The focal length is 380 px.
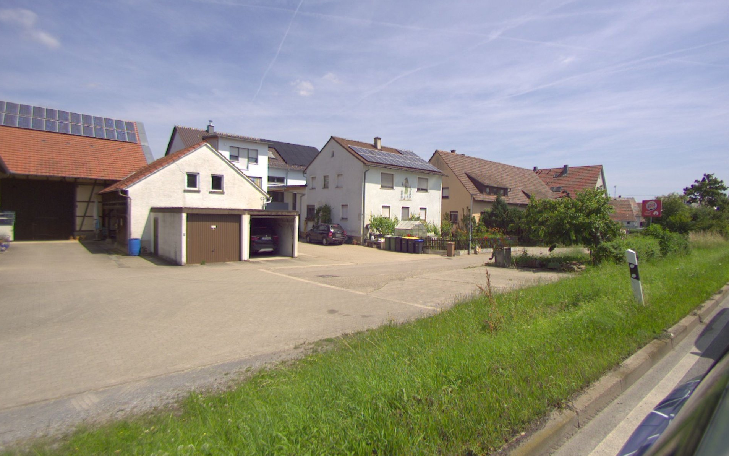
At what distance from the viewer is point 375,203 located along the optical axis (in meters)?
32.4

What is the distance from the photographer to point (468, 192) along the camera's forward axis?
42684 mm

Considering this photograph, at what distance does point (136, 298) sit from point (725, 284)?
14.2 m

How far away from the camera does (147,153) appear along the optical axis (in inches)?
1291

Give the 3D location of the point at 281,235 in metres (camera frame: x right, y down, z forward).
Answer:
(-4.75, 0.42, 21.77)

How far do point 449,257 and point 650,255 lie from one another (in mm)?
10283

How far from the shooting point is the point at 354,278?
555 inches

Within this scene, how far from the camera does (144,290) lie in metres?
10.7

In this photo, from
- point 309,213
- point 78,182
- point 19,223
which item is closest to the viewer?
point 19,223

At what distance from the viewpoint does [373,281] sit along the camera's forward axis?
13.3 meters

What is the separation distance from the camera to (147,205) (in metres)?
21.0

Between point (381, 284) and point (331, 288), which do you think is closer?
point (331, 288)

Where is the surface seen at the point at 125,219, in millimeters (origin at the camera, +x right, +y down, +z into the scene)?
(-13313, -466, 20893)

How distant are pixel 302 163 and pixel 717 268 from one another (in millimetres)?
36340

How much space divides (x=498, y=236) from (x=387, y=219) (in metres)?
9.92

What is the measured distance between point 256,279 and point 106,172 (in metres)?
22.5

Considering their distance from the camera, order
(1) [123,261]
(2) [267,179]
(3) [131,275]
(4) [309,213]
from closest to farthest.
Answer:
(3) [131,275], (1) [123,261], (4) [309,213], (2) [267,179]

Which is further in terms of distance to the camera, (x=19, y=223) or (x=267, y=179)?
(x=267, y=179)

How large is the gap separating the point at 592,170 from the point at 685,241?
47.9 m

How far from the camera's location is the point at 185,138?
35950 millimetres

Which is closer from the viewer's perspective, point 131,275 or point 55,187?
point 131,275

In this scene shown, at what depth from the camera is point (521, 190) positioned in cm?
5122

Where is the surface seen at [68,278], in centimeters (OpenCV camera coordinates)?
(-1004, 164, 1278)
